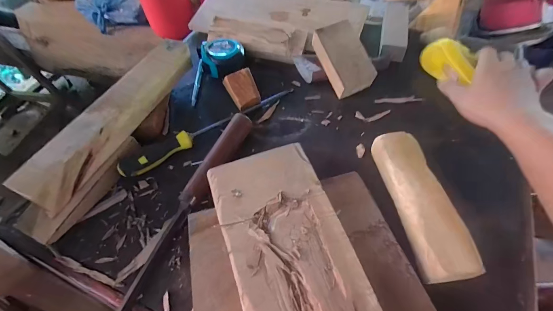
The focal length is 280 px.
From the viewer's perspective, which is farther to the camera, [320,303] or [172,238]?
[172,238]

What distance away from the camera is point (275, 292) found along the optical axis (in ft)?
0.84

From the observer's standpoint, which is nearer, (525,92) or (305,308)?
(305,308)

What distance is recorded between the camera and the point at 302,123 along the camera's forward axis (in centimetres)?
43.0

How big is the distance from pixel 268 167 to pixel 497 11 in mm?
670

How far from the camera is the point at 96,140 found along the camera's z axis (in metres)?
0.35

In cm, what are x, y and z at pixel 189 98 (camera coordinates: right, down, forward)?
(-15.1, -10.0, 47.9)

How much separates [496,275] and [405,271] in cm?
11.4

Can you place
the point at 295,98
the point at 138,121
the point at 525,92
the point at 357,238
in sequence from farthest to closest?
the point at 295,98 → the point at 138,121 → the point at 525,92 → the point at 357,238

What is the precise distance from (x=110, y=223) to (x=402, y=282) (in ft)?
1.14

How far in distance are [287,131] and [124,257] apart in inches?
10.63

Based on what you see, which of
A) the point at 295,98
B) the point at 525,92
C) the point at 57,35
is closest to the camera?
the point at 525,92

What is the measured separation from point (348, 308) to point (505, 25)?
71.7 centimetres

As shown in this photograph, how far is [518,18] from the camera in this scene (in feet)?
1.93

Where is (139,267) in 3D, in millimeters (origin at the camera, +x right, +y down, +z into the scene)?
(-158, 129, 317)

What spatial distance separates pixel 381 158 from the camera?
0.35m

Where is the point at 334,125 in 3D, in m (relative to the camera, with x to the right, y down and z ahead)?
(0.089, -0.046, 0.422)

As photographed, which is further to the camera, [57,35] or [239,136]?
[57,35]

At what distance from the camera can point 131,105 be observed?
388 mm

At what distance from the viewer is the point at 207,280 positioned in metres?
0.29

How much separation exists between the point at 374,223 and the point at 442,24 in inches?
19.24

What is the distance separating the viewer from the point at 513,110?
31.1cm

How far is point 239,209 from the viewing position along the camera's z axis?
0.988ft
